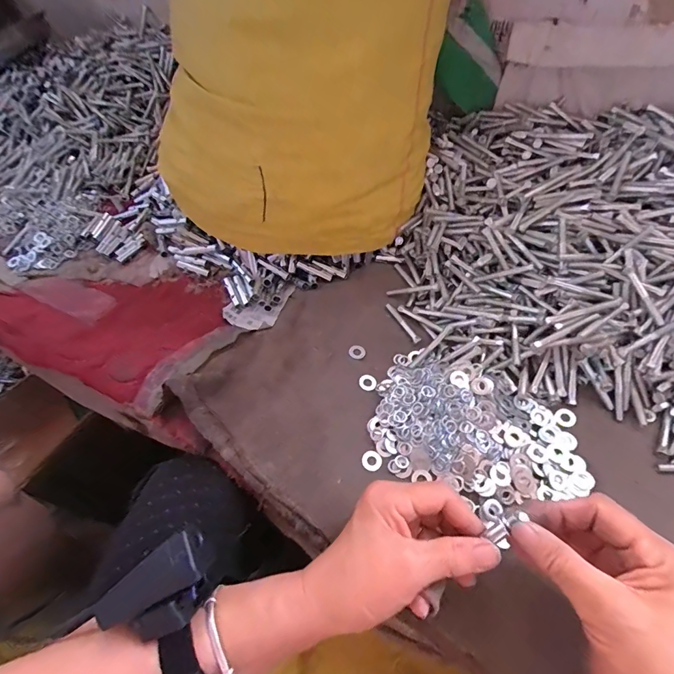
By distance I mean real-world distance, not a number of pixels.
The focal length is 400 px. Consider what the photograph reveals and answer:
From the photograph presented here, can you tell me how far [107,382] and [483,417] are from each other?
381 mm

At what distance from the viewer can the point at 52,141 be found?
0.638 metres

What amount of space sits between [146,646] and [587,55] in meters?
0.652

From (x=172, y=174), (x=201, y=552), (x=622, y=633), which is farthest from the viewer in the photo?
(x=172, y=174)

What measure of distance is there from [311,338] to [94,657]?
28.7 cm

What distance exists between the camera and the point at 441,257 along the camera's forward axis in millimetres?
454

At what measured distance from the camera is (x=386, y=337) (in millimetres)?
416

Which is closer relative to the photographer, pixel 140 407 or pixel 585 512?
pixel 585 512

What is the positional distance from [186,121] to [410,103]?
244 millimetres

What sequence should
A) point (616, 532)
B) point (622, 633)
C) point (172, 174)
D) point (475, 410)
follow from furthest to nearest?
point (172, 174)
point (475, 410)
point (616, 532)
point (622, 633)

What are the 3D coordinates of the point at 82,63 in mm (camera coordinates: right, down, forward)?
(-442, -474, 688)

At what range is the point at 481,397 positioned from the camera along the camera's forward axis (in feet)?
1.183

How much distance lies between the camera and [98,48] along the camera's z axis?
71.1cm

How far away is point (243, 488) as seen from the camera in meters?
0.346

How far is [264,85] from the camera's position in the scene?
1.188 feet

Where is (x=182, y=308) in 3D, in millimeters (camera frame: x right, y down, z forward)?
(-181, -33, 463)

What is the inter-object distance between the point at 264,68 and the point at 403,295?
10.08 inches

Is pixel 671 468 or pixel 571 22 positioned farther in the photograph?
pixel 571 22

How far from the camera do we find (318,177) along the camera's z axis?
40.6 centimetres

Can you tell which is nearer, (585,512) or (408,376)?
(585,512)

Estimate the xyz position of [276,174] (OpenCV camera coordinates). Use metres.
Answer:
(-0.062, -0.165, 0.402)

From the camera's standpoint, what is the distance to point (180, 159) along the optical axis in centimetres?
48.0

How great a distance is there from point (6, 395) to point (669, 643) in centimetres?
70.3
